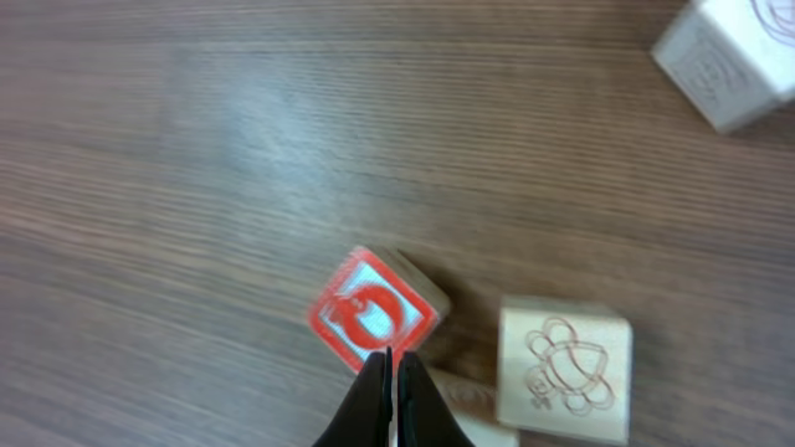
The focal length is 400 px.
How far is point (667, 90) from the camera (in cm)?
12.3
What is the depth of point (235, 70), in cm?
16.9
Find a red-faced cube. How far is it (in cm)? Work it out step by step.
Position in the image: (379, 309)
Edge pixels: (335, 274), (415, 346)
Size in the image = √((415 - 335)² + (346 - 274)²) = 108 px
True size ≈ 3.1 cm
Depth = focal length × true size / size in the image = 400 × 3.1 / 108 = 11.5 cm
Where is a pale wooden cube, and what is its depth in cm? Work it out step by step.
Position in the image: (564, 380)
Edge pixels: (499, 366), (630, 373)
Size in the image = √((630 - 499)² + (373 - 366)²) = 131 px
True size ≈ 3.1 cm
Depth = focal length × true size / size in the image = 400 × 3.1 / 131 = 9.5 cm
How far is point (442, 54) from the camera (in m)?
0.144
